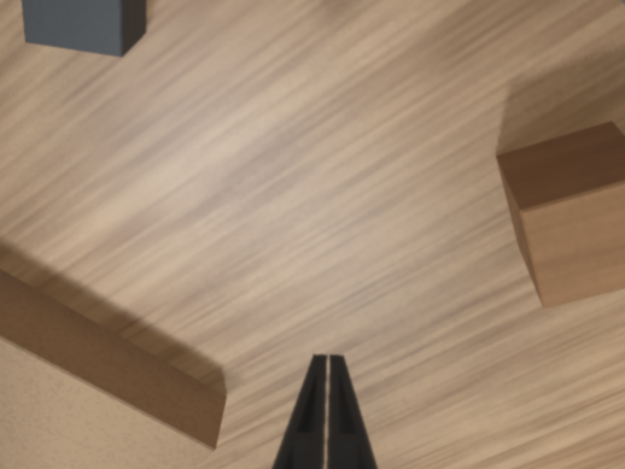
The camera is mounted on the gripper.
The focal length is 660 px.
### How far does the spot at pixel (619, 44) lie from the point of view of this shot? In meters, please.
Roughly 0.209 meters from the viewpoint.

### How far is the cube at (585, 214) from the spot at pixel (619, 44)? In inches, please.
Around 2.3 inches, point to point.

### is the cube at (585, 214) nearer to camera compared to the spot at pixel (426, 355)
yep

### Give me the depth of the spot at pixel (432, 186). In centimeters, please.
I'd estimate 23.9 centimeters.

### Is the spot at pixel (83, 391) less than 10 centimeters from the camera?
nope

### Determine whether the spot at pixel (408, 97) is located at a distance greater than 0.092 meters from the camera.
yep

